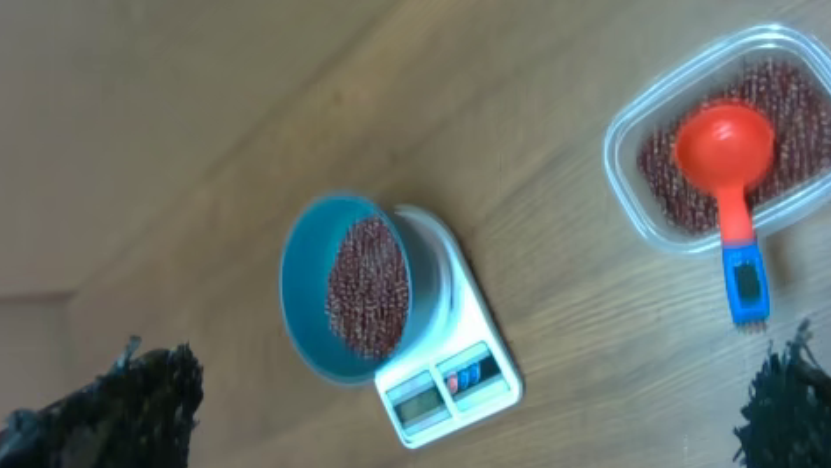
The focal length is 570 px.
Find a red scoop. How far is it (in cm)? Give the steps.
Pixel: (724, 137)
Edges: (676, 160), (760, 179)
Span in the image = √((760 - 676)² + (179 - 160)²) = 86 px
Real span ≈ 5.6 cm
Distance from the camera = focal length × real span / span in the image = 570 × 5.6 / 86 = 37.1 cm
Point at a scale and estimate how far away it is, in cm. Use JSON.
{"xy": [447, 382], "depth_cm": 54.1}
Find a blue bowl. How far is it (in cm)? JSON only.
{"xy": [335, 211], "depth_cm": 54.5}
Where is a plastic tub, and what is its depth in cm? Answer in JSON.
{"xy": [768, 41], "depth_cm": 36.6}
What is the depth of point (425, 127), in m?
0.600
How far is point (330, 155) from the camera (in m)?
0.673
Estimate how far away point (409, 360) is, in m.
0.563
